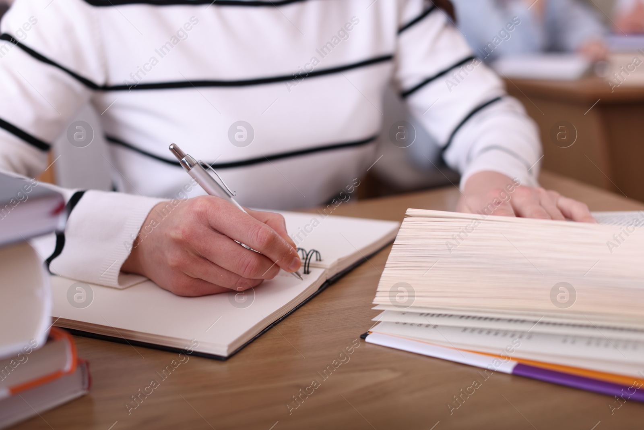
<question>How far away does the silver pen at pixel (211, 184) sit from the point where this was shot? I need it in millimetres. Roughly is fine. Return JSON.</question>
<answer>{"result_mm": 484}</answer>
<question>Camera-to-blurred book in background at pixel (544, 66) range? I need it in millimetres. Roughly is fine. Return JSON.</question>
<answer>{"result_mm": 1371}</answer>
